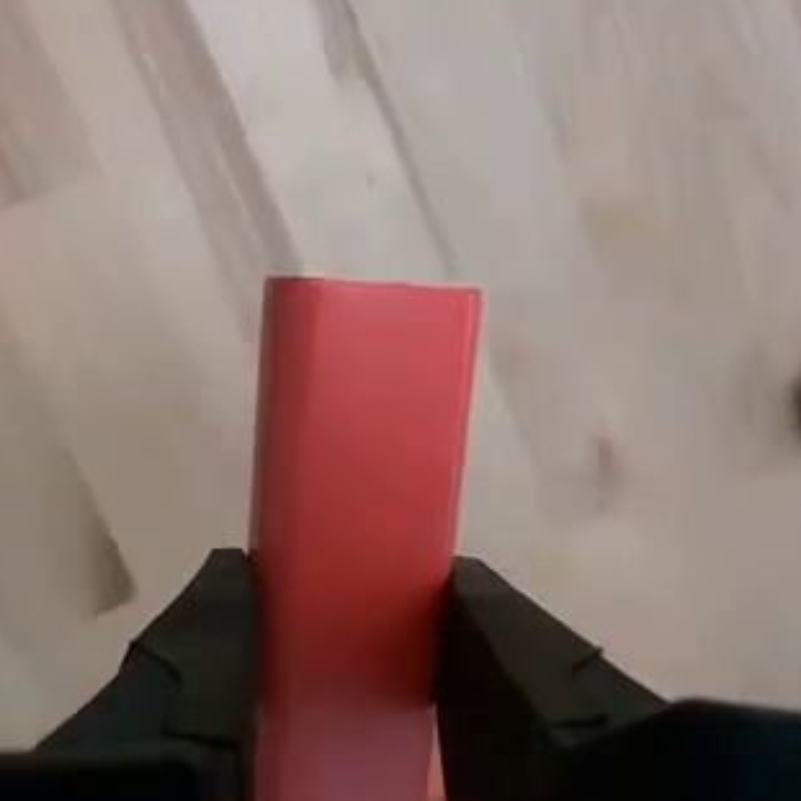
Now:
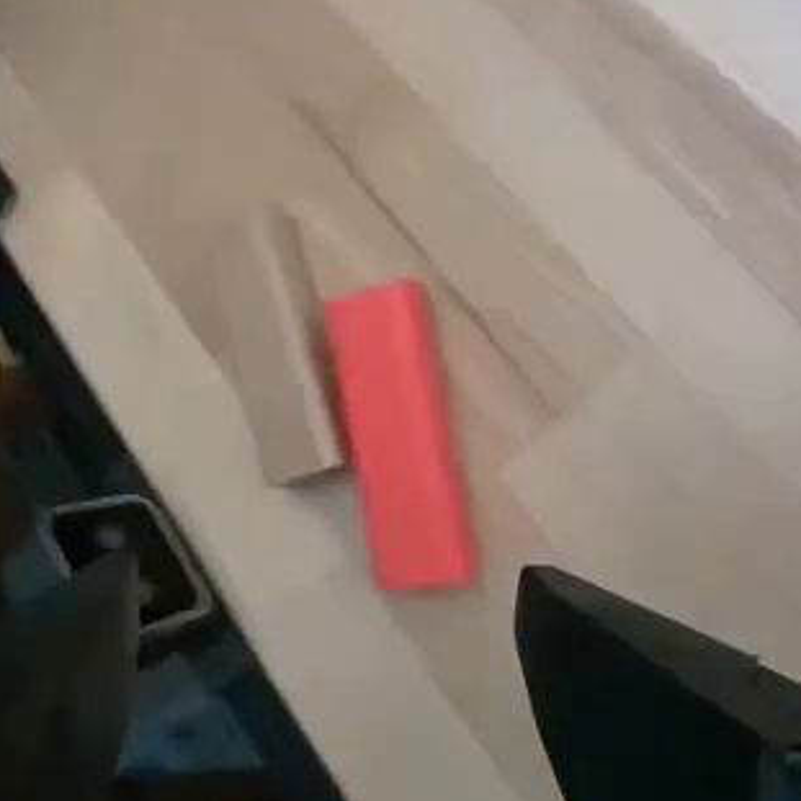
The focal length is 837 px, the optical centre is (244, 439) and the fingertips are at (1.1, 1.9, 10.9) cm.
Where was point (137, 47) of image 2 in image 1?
out of view
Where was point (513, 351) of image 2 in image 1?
[0, 139]
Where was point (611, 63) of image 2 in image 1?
out of view
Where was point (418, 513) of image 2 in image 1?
out of view
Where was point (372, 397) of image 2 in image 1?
out of view
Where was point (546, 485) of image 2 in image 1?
[0, 250]
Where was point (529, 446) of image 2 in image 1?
out of view
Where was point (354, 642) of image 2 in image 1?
out of view
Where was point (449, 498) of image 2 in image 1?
out of view
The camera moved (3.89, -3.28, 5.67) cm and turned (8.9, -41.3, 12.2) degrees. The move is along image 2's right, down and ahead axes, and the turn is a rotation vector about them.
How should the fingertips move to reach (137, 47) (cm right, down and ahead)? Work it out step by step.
Match in image 1: out of view, so can't triangulate
Depth ~ 27.3 cm
Right of the camera = (x - centre x) * depth / focal length = (137 - 244) * 27.3 / 837 = -3.5 cm
Down from the camera = (y - centre y) * depth / focal length = (47 - 439) * 27.3 / 837 = -12.8 cm
Offset = (right, down, depth) - fingertips = (-3.5, -12.8, 27.3) - (1.1, 1.9, 10.9) = (-4.6, -14.7, 16.4) cm
Between the fingers? no
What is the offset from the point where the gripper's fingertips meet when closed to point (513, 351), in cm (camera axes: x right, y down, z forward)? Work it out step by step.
Match in image 1: (0, 139)
Lens distortion: small
Corrected for the turn = (0, 139) rotated by (-8.9, 41.3, -12.2) degrees = (582, 266)
Disparity in y = 266 - 351 = -85 px
Pixels from centre = 266 - 439 = -173 px
Depth = (focal length * move down - pixels from centre * move ahead) / disparity = (837 * (-3.28) - (-173) * 5.67) / (-85) = (-2745.36 - (-980.91)) / (-85) = -1764.45 / (-85) = 20.8 cm
Right of the camera = (x - centre x) * depth / focal length = (513 - 244) * 20.8 / 837 = 6.7 cm
Down from the camera = (y - centre y) * depth / focal length = (351 - 439) * 20.8 / 837 = -2.2 cm
Offset = (right, down, depth) - fingertips = (6.7, -2.2, 20.8) - (1.1, 1.9, 10.9) = (5.6, -4.1, 9.9) cm
Between the fingers? no
